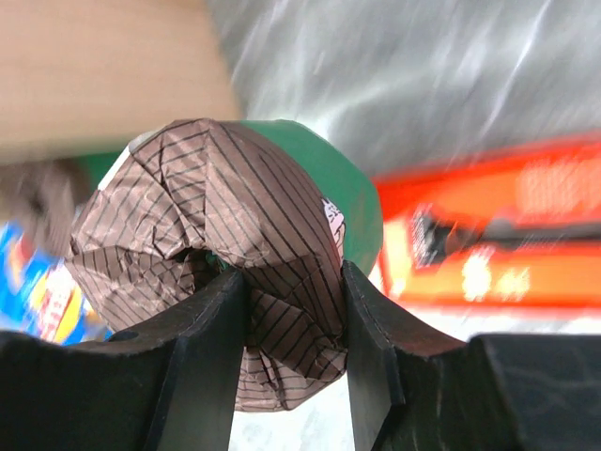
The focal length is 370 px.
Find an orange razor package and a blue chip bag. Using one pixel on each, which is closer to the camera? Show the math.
Orange razor package: pixel (500, 229), depth ≈ 24.2 cm
Blue chip bag: pixel (44, 305), depth ≈ 47.3 cm
Comparison: 24.2 < 47.3
Closer to the camera: orange razor package
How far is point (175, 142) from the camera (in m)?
0.118
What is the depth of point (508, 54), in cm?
22.6
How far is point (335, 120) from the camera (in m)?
0.289
